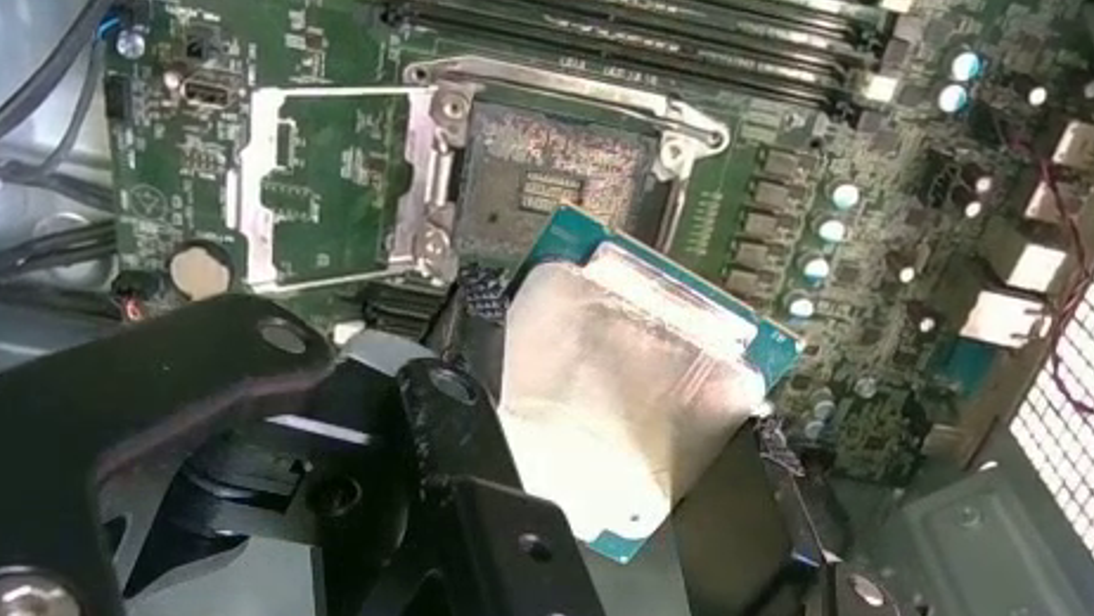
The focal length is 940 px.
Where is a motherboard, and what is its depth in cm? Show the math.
Location: (792, 84)
Edge pixels: (117, 183), (1080, 183)
Span in pixels = 1080 − 117 = 963 px
Actual span ≈ 30.7 cm
Depth = focal length × actual span ÷ span in pixels = 940 × 30.7 ÷ 963 = 30.0 cm
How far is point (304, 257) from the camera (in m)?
0.324
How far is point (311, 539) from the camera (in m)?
0.106
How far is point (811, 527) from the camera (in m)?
0.129
